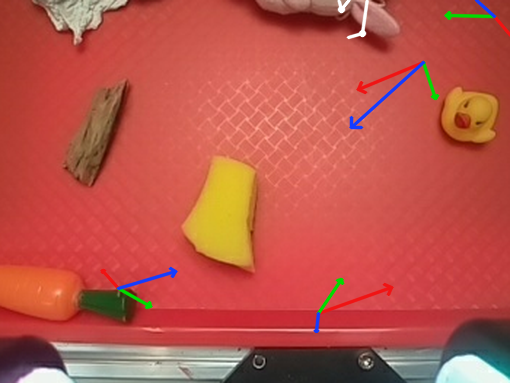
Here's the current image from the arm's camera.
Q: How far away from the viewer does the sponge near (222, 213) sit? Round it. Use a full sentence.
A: Measured from the camera, the sponge near (222, 213) is 0.26 meters away.
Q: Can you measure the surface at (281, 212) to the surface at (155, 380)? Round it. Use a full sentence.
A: The surface at (281, 212) and the surface at (155, 380) sit about 0.13 meters from each other.
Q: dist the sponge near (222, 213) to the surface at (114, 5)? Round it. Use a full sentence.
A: From the sponge near (222, 213) to the surface at (114, 5) it is 0.15 meters.
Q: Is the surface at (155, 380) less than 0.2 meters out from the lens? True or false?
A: false
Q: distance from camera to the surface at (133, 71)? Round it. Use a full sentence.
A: Along the camera's viewing axis, the surface at (133, 71) is 0.30 meters out.
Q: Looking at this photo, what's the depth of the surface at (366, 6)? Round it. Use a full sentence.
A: The distance from the camera to the surface at (366, 6) is 0.28 meters.
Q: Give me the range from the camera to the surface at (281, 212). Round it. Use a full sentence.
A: Relative to the camera, the surface at (281, 212) sits at a depth of 0.29 meters.
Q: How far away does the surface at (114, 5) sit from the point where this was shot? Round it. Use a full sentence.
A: The distance from the camera to the surface at (114, 5) is 0.30 meters.
